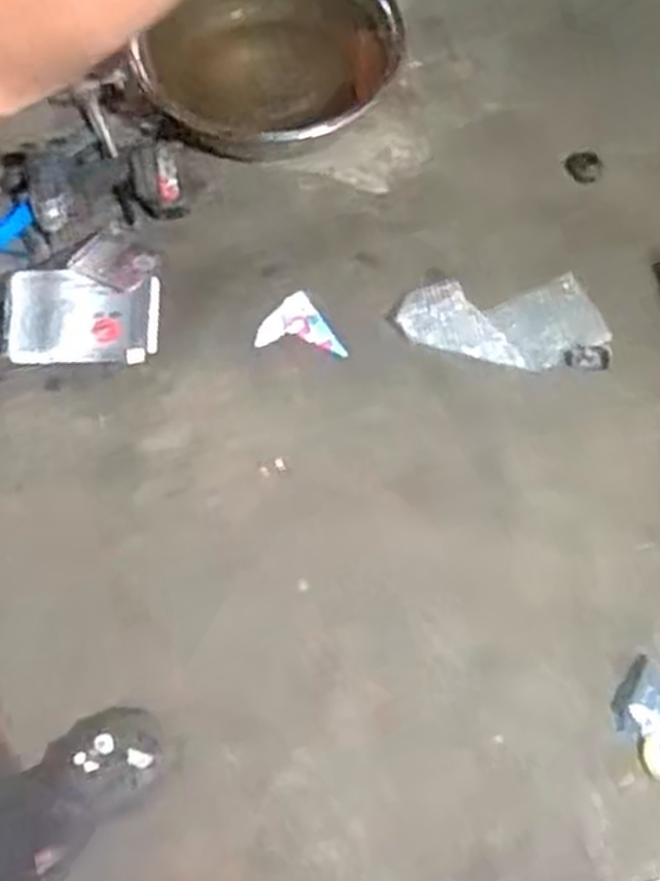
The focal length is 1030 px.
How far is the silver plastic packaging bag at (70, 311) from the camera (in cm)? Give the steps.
Endpoints: (1, 317), (160, 317)
Actual span ~ 23.6 cm
Span in pixels = 160 - 1 = 159 px
Distance from the camera = focal length * actual span / span in pixels = 1030 * 23.6 / 159 = 152.9 cm
